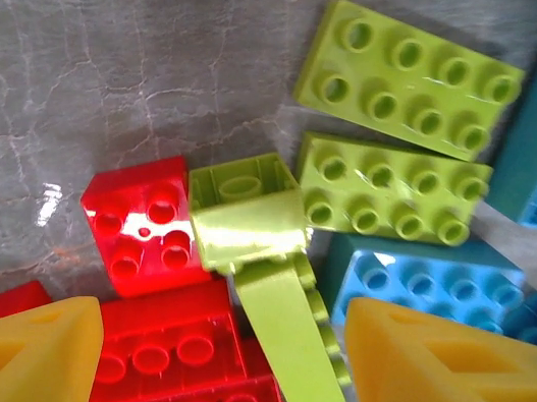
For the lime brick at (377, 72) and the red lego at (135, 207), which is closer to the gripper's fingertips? red lego
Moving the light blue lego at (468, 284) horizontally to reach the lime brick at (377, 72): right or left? left
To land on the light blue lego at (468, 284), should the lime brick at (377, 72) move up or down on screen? down
